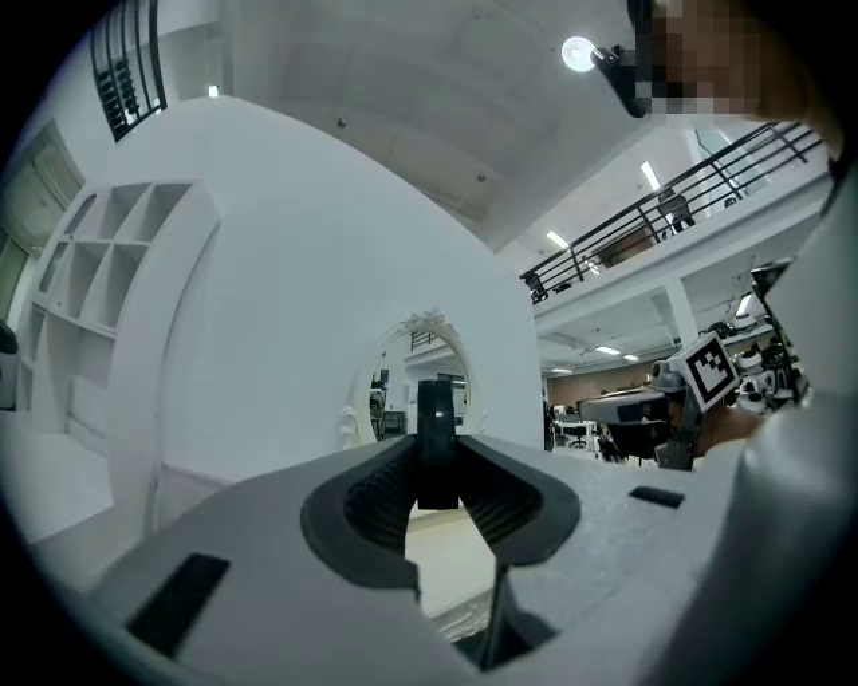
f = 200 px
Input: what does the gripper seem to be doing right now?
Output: it seems to be holding or closing on a small black object in front of a white vanity mirror.
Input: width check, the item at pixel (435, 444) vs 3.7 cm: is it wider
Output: no
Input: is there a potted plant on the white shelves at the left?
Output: no, there isn't
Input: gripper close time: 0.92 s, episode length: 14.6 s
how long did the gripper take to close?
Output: 0.92 s
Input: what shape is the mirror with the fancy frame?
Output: it looks like a rounded oval.
